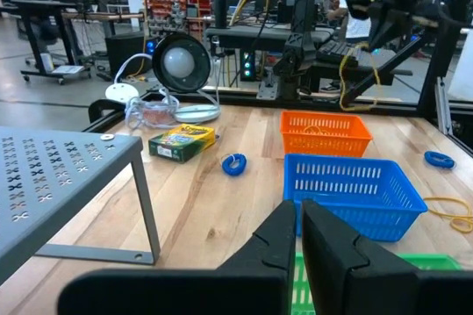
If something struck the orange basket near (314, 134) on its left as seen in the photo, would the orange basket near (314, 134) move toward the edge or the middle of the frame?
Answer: the edge
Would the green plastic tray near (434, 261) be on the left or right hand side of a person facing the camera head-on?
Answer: left
